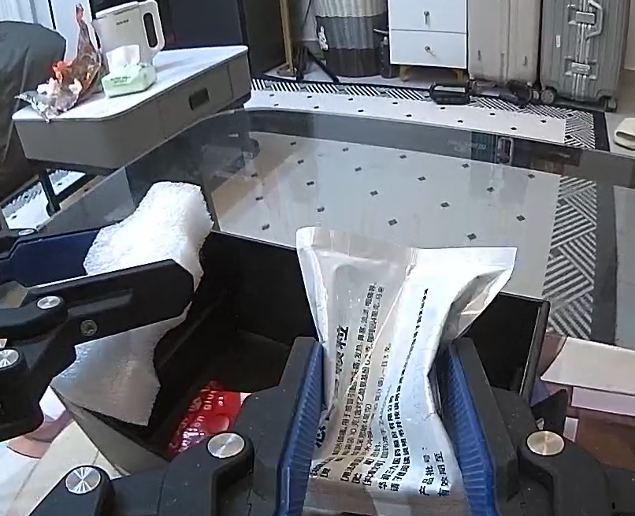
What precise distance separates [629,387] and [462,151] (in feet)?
1.056

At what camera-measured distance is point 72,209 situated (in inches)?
18.47

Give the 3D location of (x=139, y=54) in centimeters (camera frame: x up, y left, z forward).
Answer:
(51.2, 47.7, 111.5)

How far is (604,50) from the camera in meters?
1.474

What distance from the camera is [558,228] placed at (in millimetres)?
356

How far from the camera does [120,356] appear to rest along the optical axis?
0.448 feet

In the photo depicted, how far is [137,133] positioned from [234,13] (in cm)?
135.2

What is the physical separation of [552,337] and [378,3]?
2.023 metres

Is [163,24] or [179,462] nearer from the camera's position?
[179,462]

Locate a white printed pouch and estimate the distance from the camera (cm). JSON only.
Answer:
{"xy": [391, 343], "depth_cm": 12.1}

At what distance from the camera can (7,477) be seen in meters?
0.214

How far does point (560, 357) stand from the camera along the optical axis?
244 millimetres

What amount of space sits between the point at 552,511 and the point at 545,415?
0.110 meters

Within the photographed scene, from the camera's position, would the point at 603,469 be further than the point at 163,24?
No

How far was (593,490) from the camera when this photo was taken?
6.2 centimetres

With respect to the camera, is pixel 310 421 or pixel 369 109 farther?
pixel 369 109

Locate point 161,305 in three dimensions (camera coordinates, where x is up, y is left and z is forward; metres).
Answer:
(-0.015, 0.049, 0.146)

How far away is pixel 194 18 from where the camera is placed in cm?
226.0
